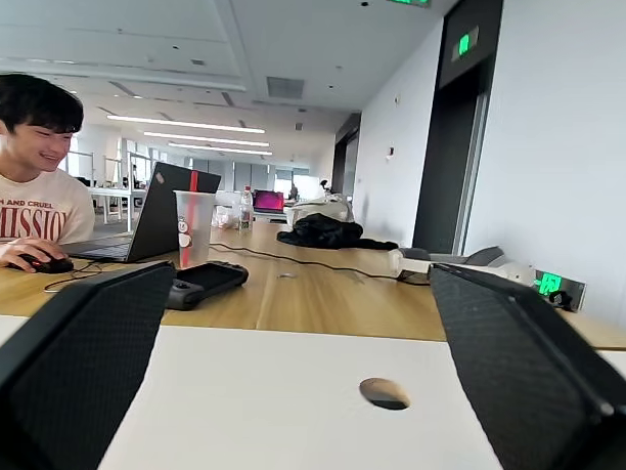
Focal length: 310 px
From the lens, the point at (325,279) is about 0.691 m away.
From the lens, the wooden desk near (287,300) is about 0.532 m away.
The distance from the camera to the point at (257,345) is 0.353 m.
